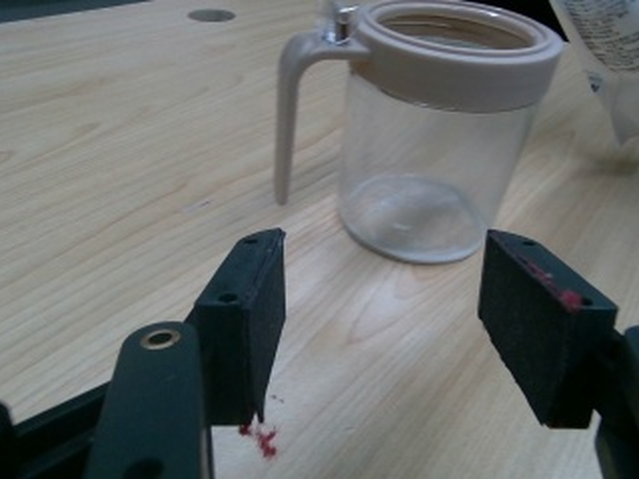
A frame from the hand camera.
In this picture, how far from the camera is point (44, 330)? In centimeters, please. -> 16.4
how far away is point (420, 120) from the camera in this shot
In centimeters, please. -> 15.3
How far is point (482, 218) from where the picture was taken? In centimeters, please. -> 18.6
Work out how far point (504, 252) is from the camera's viewpoint. In centimeters, please. -> 8.8
Please report the distance between the lens and point (372, 398). In centimeters, please. -> 14.7
Let me know the depth of point (456, 256). In centimeters, please. -> 19.5
Estimate the distance that separates point (44, 330) and point (482, 218). In centimeters, please. -> 17.9
